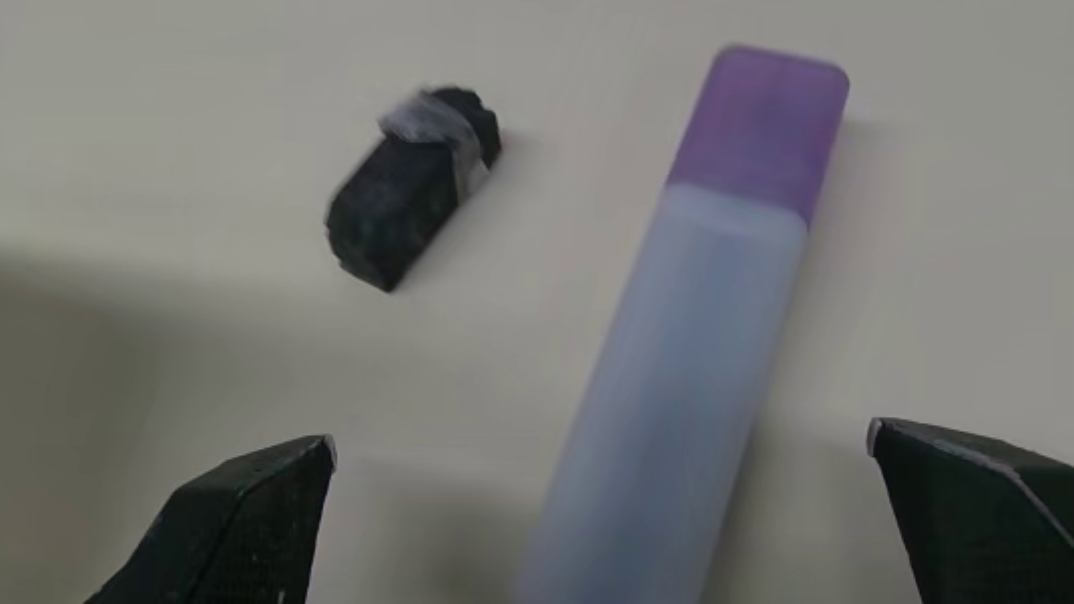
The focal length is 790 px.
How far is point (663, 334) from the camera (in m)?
0.13
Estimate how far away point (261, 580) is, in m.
0.08
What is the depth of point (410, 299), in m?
0.15
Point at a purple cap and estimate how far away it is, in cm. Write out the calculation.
Pixel: (761, 131)
Opposite edges: (695, 108), (832, 146)
Size in the image = √((832 - 695)² + (146 - 108)²) = 142 px
Actual size ≈ 2.6 cm
Depth = focal length × actual size / size in the image = 790 × 2.6 / 142 = 14.5 cm
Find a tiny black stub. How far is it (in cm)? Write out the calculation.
Pixel: (410, 185)
Opposite edges: (339, 263), (476, 95)
Size in the image = √((476 - 339)² + (263 - 95)²) = 217 px
Actual size ≈ 4.3 cm
Depth = focal length × actual size / size in the image = 790 × 4.3 / 217 = 15.7 cm
